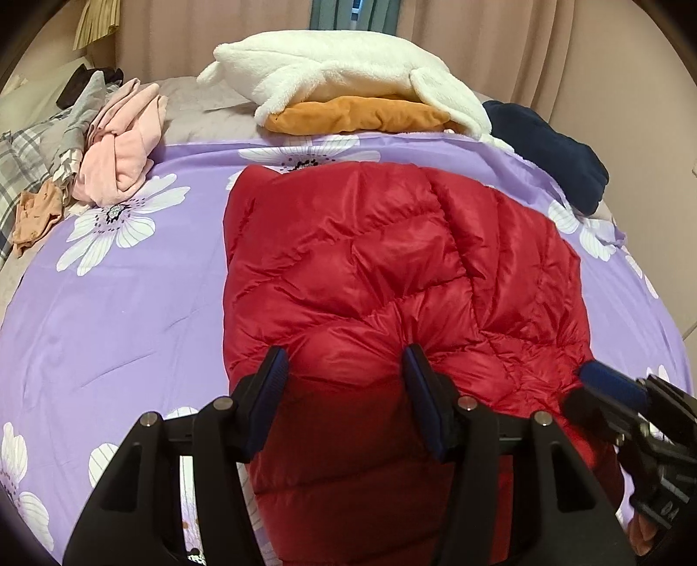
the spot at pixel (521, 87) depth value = 0.84 m
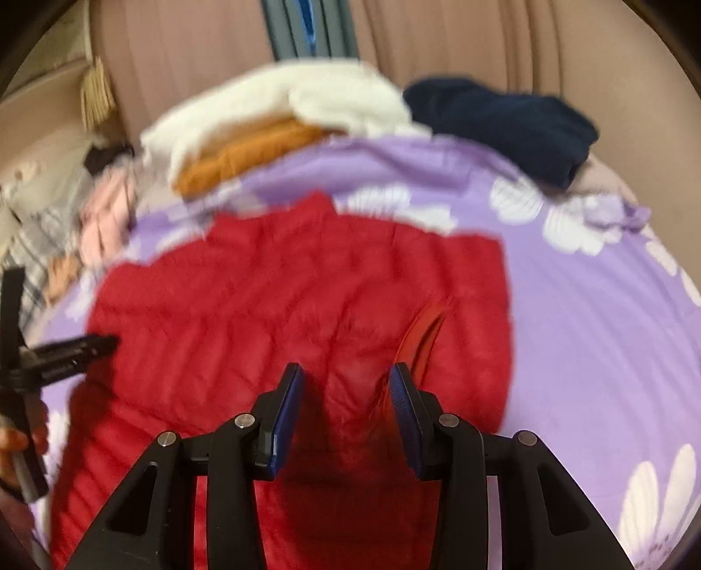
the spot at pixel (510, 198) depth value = 0.29 m
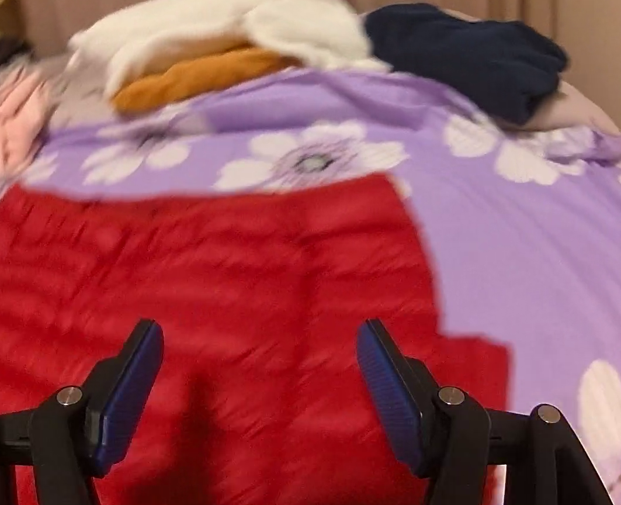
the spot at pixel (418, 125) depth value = 0.47 m
